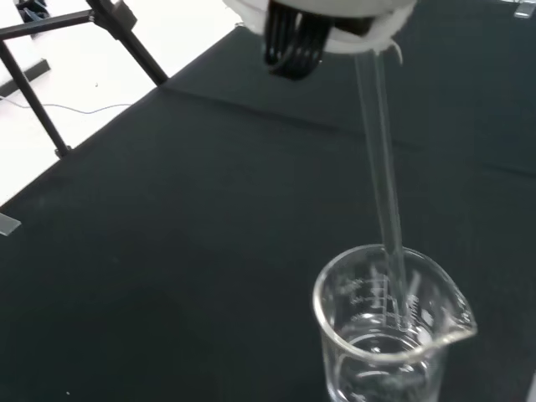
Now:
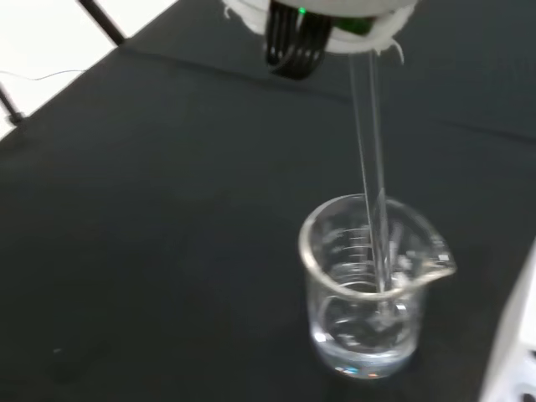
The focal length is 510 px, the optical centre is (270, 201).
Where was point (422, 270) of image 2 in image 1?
[443, 327]
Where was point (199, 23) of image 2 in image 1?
[234, 64]
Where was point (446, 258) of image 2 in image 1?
[468, 317]
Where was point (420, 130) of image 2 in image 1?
[453, 173]
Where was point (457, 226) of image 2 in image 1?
[490, 277]
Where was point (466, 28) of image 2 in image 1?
[504, 67]
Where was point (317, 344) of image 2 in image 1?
[334, 400]
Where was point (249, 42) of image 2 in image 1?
[282, 82]
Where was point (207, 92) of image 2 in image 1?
[237, 131]
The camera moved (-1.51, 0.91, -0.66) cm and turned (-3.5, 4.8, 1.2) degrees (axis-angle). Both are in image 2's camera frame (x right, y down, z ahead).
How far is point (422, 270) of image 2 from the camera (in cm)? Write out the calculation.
Same point in image 1: (443, 327)
Lens distortion: small
With the camera's turn undone = (443, 327) rotated by (3.5, -4.8, -1.2) degrees = (397, 289)
Shift in x = 397 - 422 = -25 px
Pixels from centre = 397 - 270 = 127 px
Depth = (focal length * move right - pixels from centre * move ahead) / shift = (510 * (-1.51) - 127 * (-0.66)) / (-25) = (-770.1 - (-83.82)) / (-25) = -686.28 / (-25) = 27.5 cm
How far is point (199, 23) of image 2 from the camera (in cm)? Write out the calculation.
Same point in image 1: (234, 64)
Lens distortion: small
With the camera's turn undone = (234, 64) rotated by (3.5, -4.8, -1.2) degrees = (186, 30)
Shift in x = 186 - 199 = -13 px
Pixels from centre = 186 - 270 = -84 px
Depth = (focal length * move right - pixels from centre * move ahead) / shift = (510 * (-1.51) - (-84) * (-0.66)) / (-13) = (-770.1 - 55.44) / (-13) = -825.54 / (-13) = 63.5 cm
